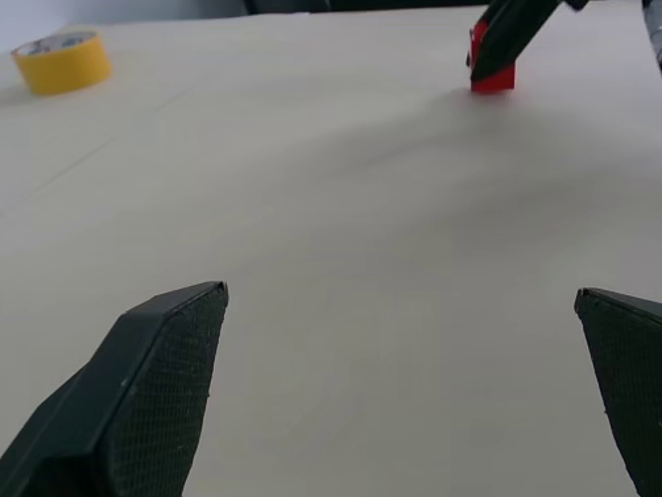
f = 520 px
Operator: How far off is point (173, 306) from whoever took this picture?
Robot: It's roughly 3.2 in from the lens.
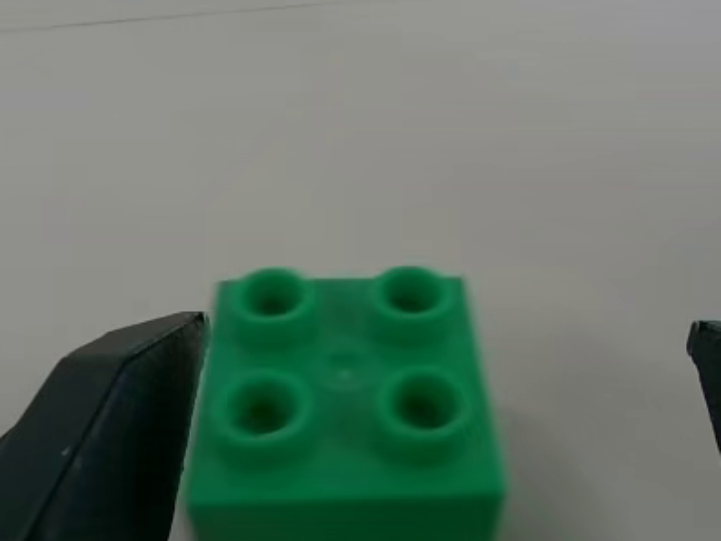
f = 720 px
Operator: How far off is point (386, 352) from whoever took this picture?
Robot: It's roughly 3.3 in from the lens.
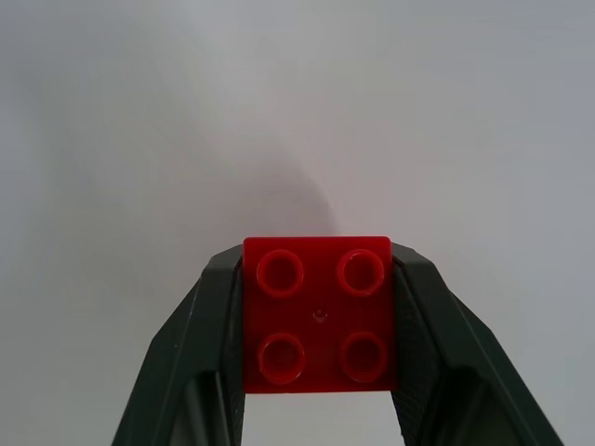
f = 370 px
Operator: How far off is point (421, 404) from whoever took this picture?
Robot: It's roughly 2.5 in from the lens.
